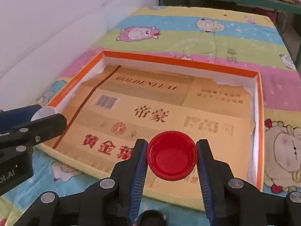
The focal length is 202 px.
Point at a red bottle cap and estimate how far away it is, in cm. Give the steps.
Position in the image: (172, 155)
Opposite edges: (172, 130), (172, 181)
Size in the image = 181 - 130 = 51 px
Real size ~ 3.0 cm
Distance from the camera = focal length * real size / size in the image = 202 * 3.0 / 51 = 11.9 cm
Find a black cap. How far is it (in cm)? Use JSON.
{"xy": [152, 223], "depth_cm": 16.6}
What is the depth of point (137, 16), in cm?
64.6
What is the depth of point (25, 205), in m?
0.17
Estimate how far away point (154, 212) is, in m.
0.17
